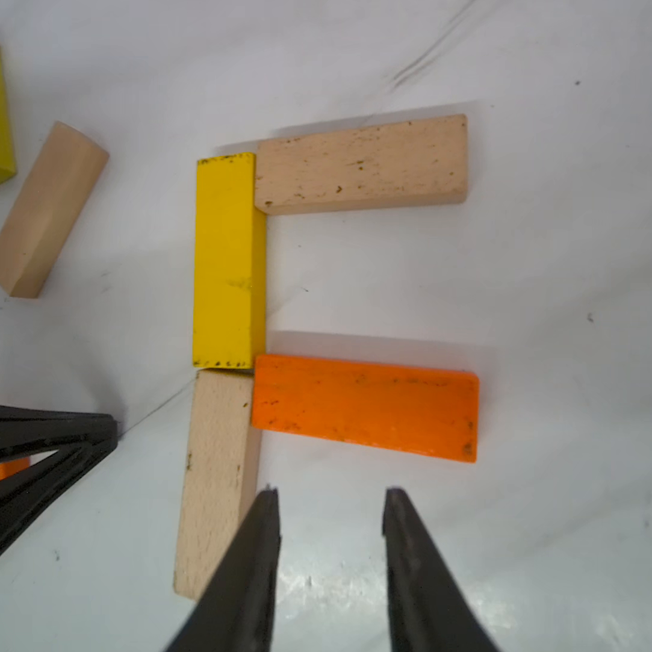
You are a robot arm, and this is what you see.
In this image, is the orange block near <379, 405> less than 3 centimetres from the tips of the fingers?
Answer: Nope
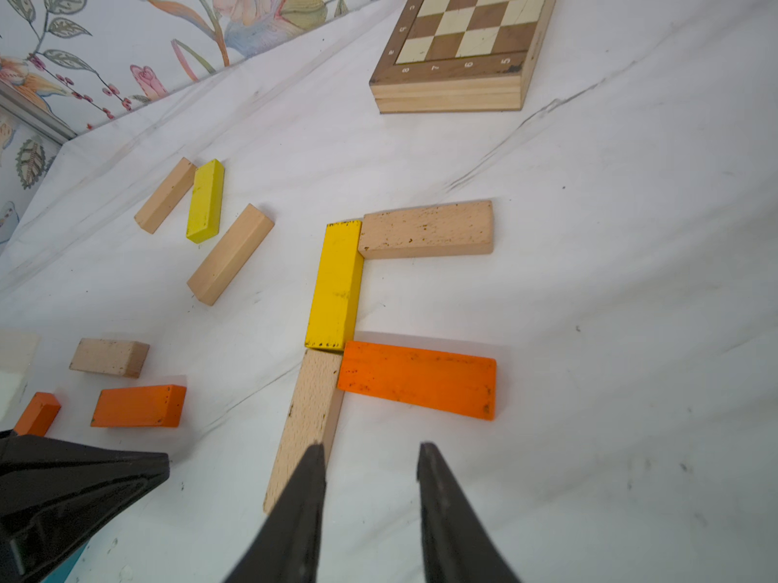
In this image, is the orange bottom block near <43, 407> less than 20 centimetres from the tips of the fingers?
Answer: Nope
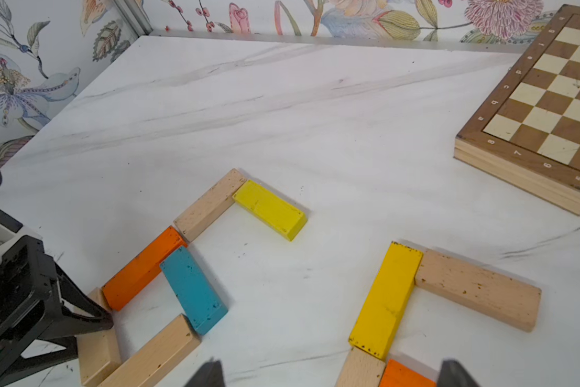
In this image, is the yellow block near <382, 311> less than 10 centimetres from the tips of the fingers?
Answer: Nope
